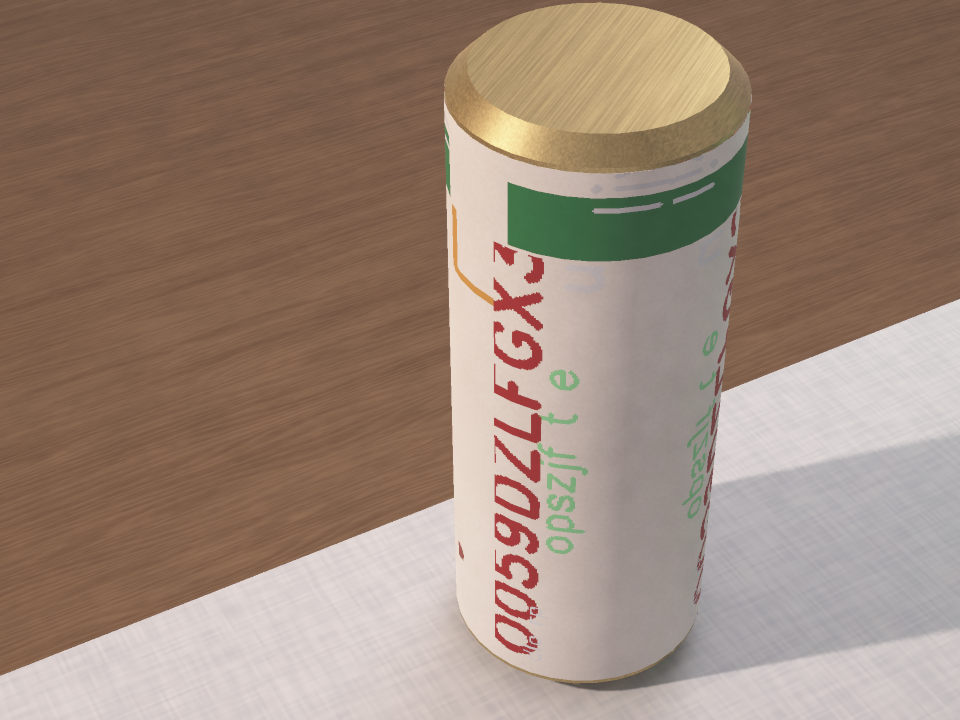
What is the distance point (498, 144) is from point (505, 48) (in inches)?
1.01

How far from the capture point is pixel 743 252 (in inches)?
80.15

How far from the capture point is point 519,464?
1.061 ft

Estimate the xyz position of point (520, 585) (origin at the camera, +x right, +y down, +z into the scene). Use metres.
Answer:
(0.008, 0.045, 0.344)

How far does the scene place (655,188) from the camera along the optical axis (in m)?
0.282

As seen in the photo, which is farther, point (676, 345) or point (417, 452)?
point (417, 452)

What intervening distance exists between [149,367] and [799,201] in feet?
2.671

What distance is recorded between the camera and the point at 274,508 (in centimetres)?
170.7

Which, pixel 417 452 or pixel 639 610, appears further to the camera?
pixel 417 452

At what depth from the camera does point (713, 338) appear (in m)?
0.314

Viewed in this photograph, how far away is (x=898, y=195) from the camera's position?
2126 millimetres

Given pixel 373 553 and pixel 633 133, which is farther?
pixel 373 553

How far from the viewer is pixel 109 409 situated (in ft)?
5.989

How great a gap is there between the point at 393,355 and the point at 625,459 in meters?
1.578

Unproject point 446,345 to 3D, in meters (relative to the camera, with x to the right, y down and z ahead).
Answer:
(-0.037, -0.016, 1.905)

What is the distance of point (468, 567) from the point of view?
0.356 meters

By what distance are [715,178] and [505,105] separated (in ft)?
0.122
